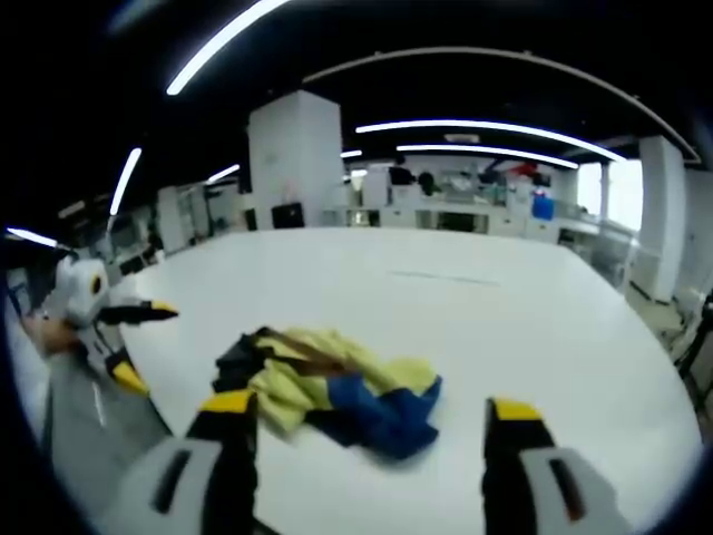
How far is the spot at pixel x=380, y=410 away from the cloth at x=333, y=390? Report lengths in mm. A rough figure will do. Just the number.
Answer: 50
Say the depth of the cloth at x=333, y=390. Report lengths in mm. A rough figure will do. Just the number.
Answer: 210
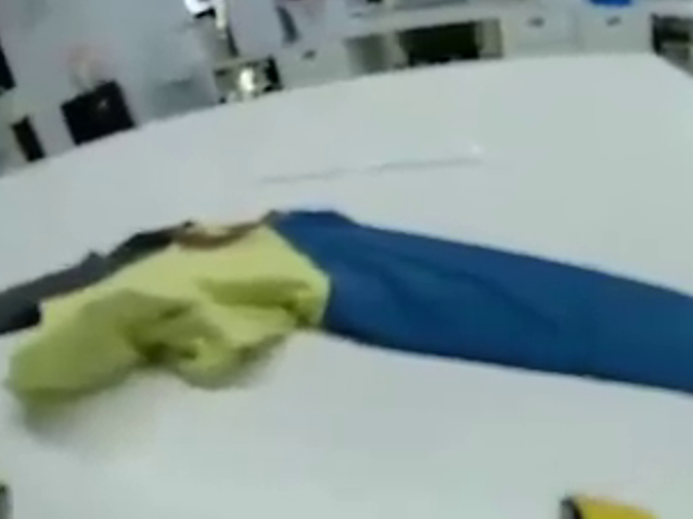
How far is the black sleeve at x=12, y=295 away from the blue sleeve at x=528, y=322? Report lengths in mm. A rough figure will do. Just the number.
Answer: 600
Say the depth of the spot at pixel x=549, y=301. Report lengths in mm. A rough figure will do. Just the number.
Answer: 310
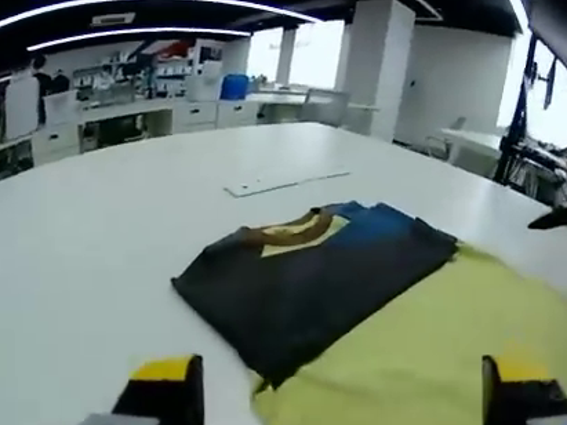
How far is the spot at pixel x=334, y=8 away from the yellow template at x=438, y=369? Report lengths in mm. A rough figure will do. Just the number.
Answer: 5917
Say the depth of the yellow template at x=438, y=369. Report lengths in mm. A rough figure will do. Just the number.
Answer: 183
